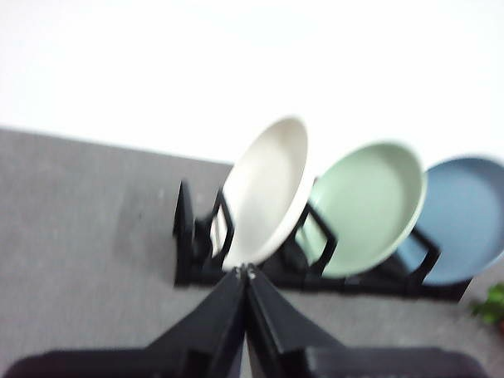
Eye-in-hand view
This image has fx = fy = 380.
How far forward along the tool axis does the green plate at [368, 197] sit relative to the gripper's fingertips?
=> 14.6 inches
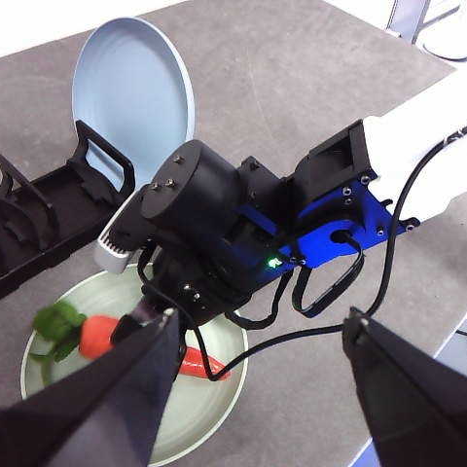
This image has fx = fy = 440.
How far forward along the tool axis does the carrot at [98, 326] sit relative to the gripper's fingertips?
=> 9.2 inches
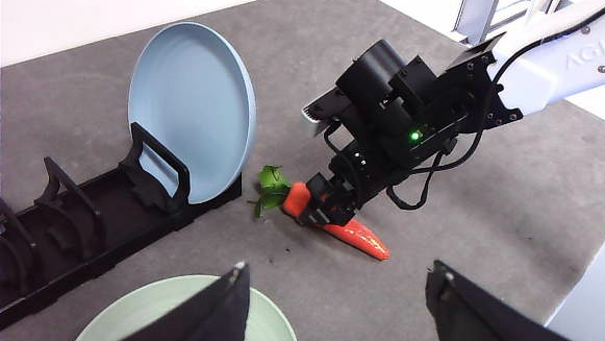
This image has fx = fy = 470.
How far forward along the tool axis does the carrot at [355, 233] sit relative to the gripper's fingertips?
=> 14.7 inches
